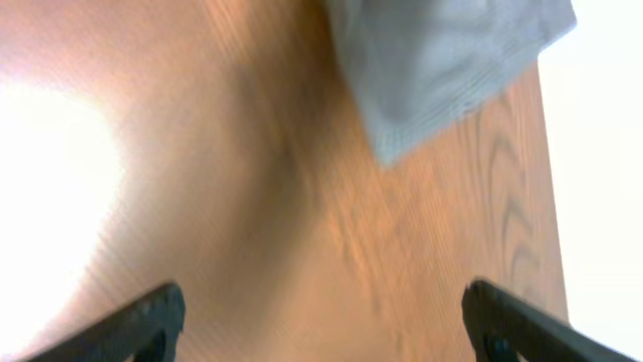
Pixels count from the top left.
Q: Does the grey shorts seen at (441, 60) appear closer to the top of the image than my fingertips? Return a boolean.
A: true
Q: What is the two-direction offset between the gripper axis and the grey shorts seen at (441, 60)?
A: right: 10.8 cm and up: 4.0 cm
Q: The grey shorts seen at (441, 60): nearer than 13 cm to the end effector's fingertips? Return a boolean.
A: false
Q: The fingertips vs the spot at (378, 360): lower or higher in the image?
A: higher
